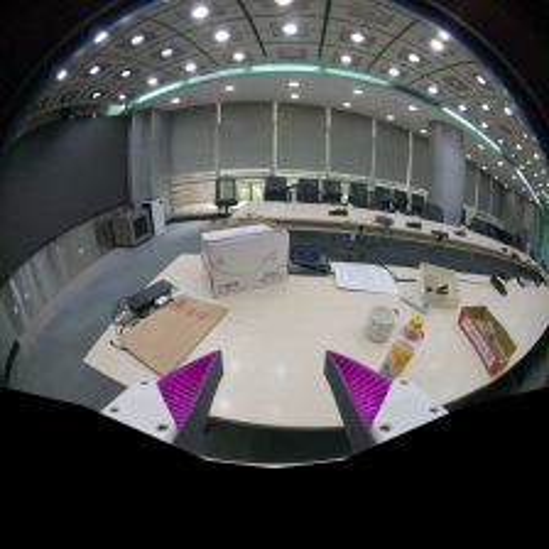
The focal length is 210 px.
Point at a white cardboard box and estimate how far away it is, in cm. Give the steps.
Location: (243, 256)
Edge pixels: (205, 265), (288, 252)
Span in pixels = sqrt((288 - 205)**2 + (265 - 252)**2) = 84 px
Physical span ~ 32.0 cm
Depth = focal length * physical span / span in pixels = 210 * 32.0 / 84 = 80.0 cm
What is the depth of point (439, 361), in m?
0.470
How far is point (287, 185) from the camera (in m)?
5.060
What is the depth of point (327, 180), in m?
4.913
